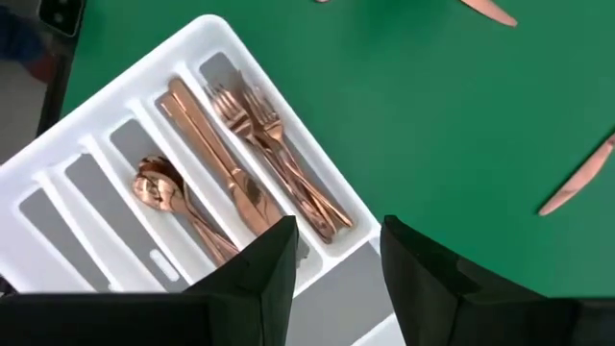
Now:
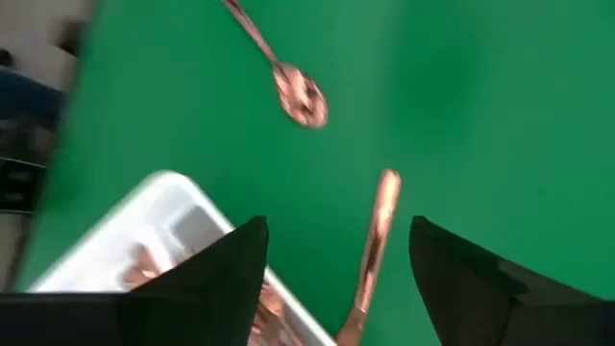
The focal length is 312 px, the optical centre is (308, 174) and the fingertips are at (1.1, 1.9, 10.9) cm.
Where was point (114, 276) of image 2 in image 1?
[153, 100]
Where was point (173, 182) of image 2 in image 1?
[213, 24]
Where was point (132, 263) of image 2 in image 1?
[168, 90]
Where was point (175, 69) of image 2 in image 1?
out of view
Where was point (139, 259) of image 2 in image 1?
[174, 87]
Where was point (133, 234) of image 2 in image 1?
[172, 65]
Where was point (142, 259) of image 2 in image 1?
[177, 88]
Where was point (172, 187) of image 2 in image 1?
[211, 29]
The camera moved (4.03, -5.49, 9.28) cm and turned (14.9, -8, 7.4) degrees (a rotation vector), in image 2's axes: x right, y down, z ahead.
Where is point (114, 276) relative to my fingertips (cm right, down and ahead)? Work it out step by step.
Same point in image 1: (153, 100)
Lens distortion: small
Without the rotation = (153, 100) rotated by (-14.9, 8, -7.4) degrees = (204, 200)
Disparity in x = 204 - 114 = 90 px
Pixels from centre = 204 - 308 = -104 px
Depth = (focal length * move right - pixels from centre * move ahead) / disparity = (312 * 4.03 - (-104) * 9.28) / 90 = (1257.36 - (-965.12)) / 90 = 2222.48 / 90 = 24.7 cm
Right of the camera ≈ -15.6 cm
Down from the camera ≈ 8.2 cm
Offset = (right, down, depth) - fingertips = (-15.6, 8.2, 24.7) - (1.1, 1.9, 10.9) = (-16.7, 6.3, 13.8) cm
Would the fingertips close on that exact spot? no
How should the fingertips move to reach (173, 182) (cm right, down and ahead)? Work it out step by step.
Same point in image 1: (213, 24)
Lens distortion: small
Without the rotation = (213, 24) rotated by (-14.9, 8, -7.4) degrees = (253, 127)
Disparity in x = 253 - 173 = 80 px
Pixels from centre = 253 - 308 = -55 px
Depth = (focal length * move right - pixels from centre * move ahead) / disparity = (312 * 4.03 - (-55) * 9.28) / 80 = (1257.36 - (-510.4)) / 80 = 1767.76 / 80 = 22.1 cm
Right of the camera ≈ -9.7 cm
Down from the camera ≈ 0.5 cm
Offset = (right, down, depth) - fingertips = (-9.7, 0.5, 22.1) - (1.1, 1.9, 10.9) = (-10.8, -1.4, 11.2) cm
Would the fingertips close on that exact spot? no
